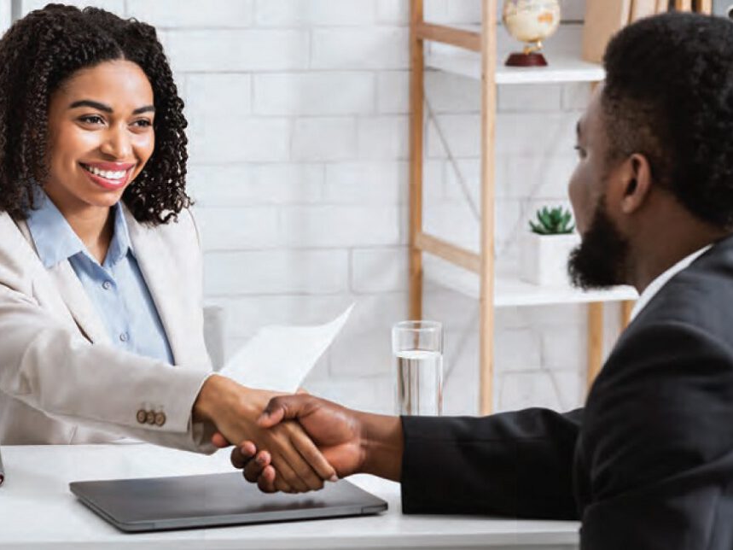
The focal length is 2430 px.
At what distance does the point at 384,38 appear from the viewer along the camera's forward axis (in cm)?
569

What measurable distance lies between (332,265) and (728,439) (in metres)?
3.75

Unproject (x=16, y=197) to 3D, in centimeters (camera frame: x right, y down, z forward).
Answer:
(-51, -11, 354)

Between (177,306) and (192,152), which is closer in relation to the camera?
(177,306)

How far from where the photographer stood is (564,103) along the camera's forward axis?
19.4ft

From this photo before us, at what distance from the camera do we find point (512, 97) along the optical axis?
5.87 meters

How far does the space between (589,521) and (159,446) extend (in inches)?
40.5

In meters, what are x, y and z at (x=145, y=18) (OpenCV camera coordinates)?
(-0.50, -0.58, 5.52)

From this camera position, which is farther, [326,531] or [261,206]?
[261,206]

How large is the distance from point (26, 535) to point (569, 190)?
2.20ft

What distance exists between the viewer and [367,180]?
577 cm

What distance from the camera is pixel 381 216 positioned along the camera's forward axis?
19.1 feet

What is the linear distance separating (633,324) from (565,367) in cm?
393

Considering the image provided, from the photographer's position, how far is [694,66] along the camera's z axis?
226 cm

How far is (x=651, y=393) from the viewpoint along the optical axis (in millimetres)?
2116

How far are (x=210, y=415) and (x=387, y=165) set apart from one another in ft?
9.60

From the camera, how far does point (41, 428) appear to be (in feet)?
11.3

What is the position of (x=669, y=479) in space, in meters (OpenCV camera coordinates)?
(0.26, 0.17, 2.06)

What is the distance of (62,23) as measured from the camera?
12.1ft

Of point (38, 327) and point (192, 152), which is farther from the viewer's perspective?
point (192, 152)

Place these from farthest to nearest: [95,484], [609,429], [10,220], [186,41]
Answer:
[186,41] → [10,220] → [95,484] → [609,429]

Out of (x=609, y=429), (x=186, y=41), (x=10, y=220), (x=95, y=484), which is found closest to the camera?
(x=609, y=429)

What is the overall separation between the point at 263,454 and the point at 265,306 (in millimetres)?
3064
